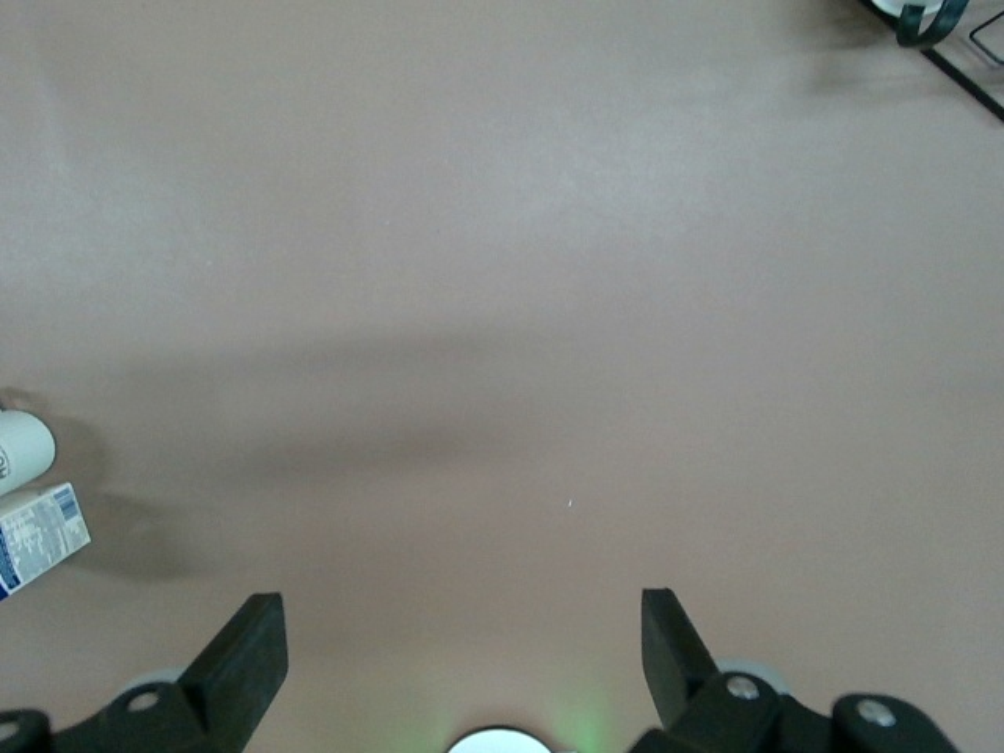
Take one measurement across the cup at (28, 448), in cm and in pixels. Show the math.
Real size ≈ 7.3 cm
Edge pixels: (28, 413), (28, 483)
Apparent size = 483 - 413 = 70 px
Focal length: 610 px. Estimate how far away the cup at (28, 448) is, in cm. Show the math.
Distance = focal length × real size / apparent size = 610 × 7.3 / 70 = 63.6 cm
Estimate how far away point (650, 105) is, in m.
0.562
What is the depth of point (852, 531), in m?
0.653
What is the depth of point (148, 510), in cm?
66.7
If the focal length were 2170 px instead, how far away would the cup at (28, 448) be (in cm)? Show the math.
Distance = focal length × real size / apparent size = 2170 × 7.3 / 70 = 226.3 cm
